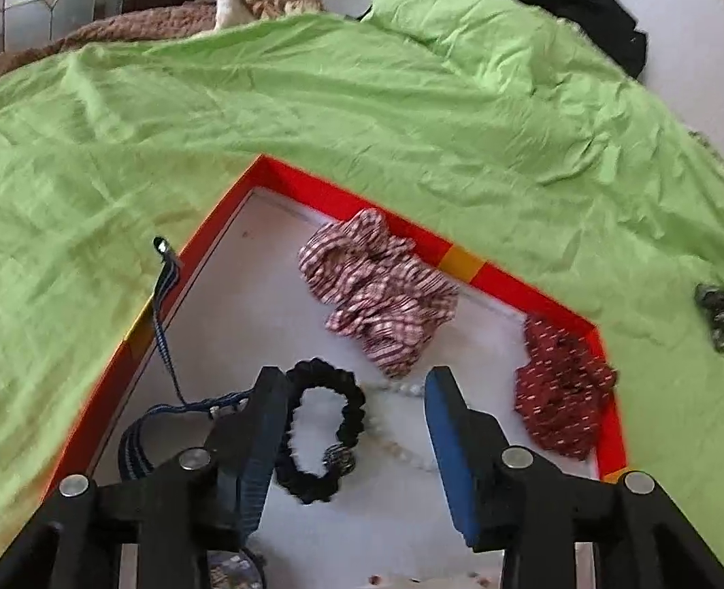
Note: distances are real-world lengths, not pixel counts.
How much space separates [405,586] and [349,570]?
0.031 meters

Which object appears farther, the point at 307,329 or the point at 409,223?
the point at 409,223

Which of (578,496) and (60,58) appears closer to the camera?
(578,496)

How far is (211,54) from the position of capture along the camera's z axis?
33.7 centimetres

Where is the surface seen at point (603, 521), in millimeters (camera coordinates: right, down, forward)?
(46, 45, 62)

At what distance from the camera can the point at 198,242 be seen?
0.587 ft

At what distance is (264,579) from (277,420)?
0.236 ft

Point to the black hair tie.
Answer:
(323, 431)

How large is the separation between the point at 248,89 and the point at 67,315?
0.274 metres

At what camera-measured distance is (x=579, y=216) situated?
17.92 inches

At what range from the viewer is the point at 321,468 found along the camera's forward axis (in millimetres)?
162

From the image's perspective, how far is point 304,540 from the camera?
141 mm

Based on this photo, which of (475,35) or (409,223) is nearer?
(409,223)

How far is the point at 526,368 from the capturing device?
0.235 metres

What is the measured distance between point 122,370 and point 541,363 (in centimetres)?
22.0

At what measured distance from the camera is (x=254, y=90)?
342 millimetres

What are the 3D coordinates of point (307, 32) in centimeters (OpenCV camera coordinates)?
(-6.1, -29.6, 40.5)

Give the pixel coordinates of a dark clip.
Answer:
(719, 311)

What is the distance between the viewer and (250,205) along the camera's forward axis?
23.4 cm
